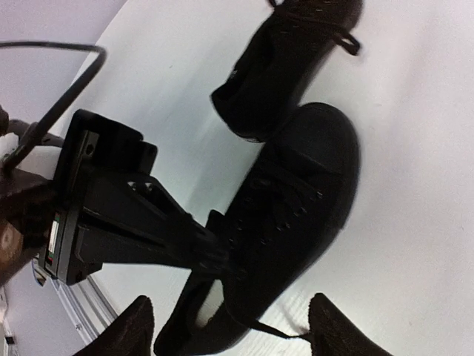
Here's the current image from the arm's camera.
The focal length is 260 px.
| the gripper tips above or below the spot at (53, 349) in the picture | above |
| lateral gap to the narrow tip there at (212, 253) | 1.2 centimetres left |
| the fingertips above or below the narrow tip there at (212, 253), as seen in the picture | below |
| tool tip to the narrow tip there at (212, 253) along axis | 3.7 centimetres |
